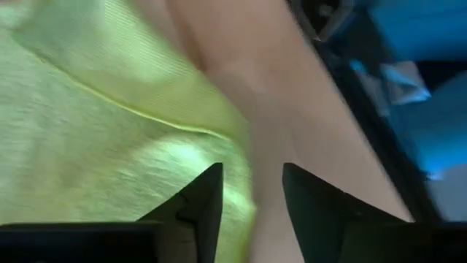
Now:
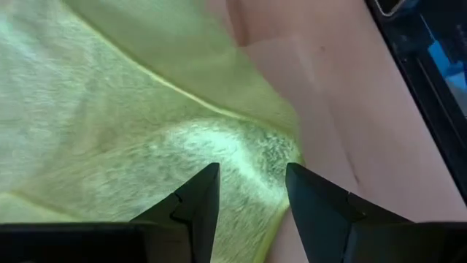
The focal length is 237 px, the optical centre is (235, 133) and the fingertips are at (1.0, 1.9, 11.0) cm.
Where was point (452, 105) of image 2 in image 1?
[370, 106]
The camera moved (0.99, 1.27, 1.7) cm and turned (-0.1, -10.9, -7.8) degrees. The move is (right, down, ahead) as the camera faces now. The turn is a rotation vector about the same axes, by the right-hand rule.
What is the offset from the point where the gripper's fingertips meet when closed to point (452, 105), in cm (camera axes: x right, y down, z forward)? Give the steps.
Match in image 1: (370, 106)
Lens distortion: small
Corrected for the turn = (370, 106) rotated by (0.1, 10.9, 7.8) degrees = (441, 126)
Disparity in y = 126 - 105 = 21 px
Pixels from centre = 126 - 133 = -7 px
Depth = (focal length * move down - pixels from centre * move ahead) / disparity = (237 * 1.27 - (-7) * 1.7) / 21 = (300.99 - (-11.9)) / 21 = 312.89 / 21 = 14.9 cm
Right of the camera: about 13.8 cm
Down from the camera: about -1.8 cm
From the fingertips = (right, down, depth) - fingertips = (13.8, -1.8, 14.9) - (1.0, 1.9, 11.0) = (12.8, -3.7, 3.9) cm
Would closing now pinch that exact spot? no
